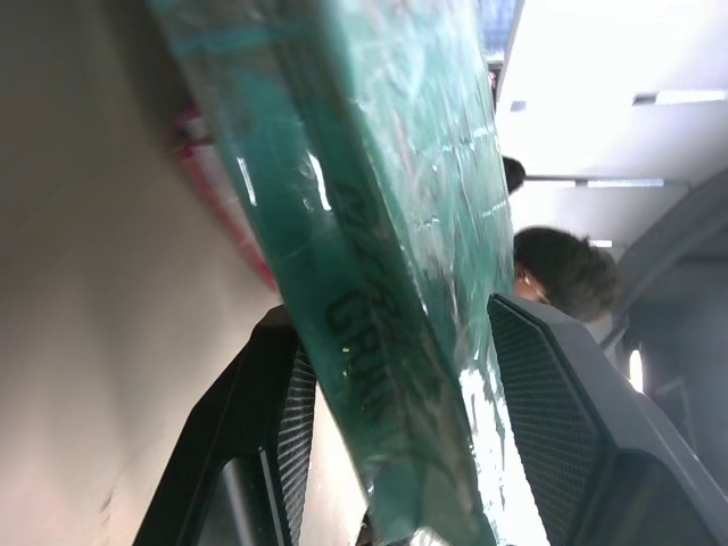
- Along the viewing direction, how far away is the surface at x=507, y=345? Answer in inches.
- 3.6 inches from the camera.
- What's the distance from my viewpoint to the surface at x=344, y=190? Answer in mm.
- 67 millimeters, roughly.
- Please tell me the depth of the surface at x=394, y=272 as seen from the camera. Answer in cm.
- 7.2 centimeters.
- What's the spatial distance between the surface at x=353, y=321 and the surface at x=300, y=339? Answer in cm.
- Best guess: 0.9 centimeters.
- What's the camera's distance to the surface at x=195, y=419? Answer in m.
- Estimated at 0.064 meters.
